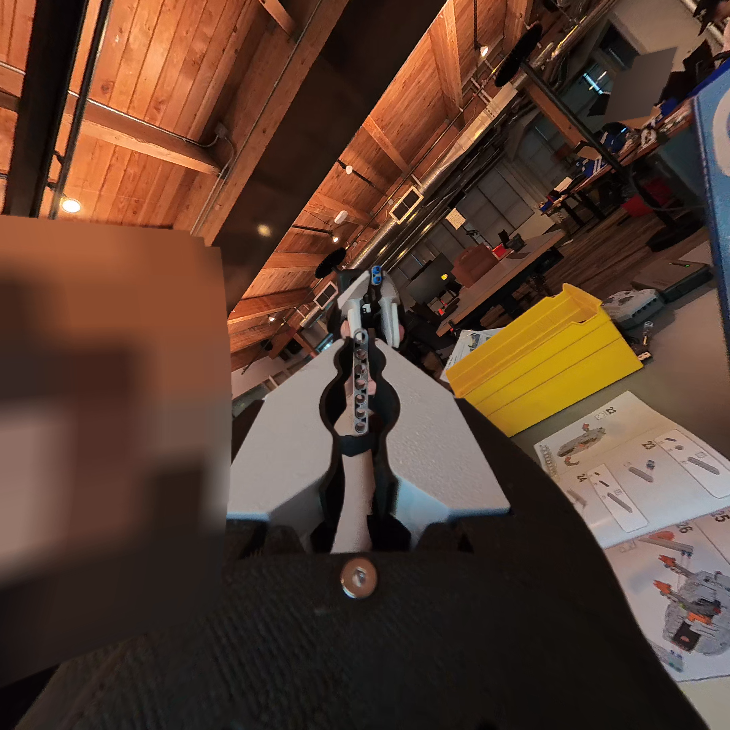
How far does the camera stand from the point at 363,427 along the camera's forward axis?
14.4 cm

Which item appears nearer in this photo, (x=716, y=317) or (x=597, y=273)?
(x=716, y=317)

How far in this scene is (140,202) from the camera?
290.6 cm

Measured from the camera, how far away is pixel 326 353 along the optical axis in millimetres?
117

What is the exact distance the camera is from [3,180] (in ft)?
6.80

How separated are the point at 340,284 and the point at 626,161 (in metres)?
3.65

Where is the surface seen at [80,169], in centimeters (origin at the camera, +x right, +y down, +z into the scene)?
(-215.8, -148.6, 232.3)

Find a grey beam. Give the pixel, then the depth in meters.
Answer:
(360, 385), 0.139 meters

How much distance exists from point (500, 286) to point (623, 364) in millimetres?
1276

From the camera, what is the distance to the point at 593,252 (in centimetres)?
395.6

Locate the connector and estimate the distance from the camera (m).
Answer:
[376, 275], 0.257 m

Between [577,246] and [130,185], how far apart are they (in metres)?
5.83

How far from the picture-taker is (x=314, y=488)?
6.9cm

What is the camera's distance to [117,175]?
2552 millimetres

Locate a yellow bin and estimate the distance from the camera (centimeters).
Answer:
(545, 355), 40.8 centimeters

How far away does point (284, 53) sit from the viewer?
2.50 m

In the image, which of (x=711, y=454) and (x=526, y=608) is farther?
(x=711, y=454)

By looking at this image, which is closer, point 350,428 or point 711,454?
point 711,454

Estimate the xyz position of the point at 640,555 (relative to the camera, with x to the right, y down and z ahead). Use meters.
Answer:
(0.194, 0.134, 0.216)

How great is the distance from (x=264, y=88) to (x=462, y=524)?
3632 millimetres

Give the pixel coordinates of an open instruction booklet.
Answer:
(651, 494)
